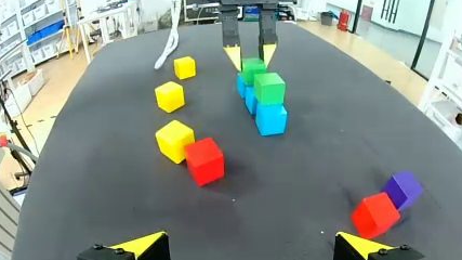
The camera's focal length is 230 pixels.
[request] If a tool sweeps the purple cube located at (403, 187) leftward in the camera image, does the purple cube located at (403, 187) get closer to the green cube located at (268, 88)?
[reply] yes
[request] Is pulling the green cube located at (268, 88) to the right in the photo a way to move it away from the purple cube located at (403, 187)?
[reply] no
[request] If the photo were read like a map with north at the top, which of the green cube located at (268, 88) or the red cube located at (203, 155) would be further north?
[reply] the green cube
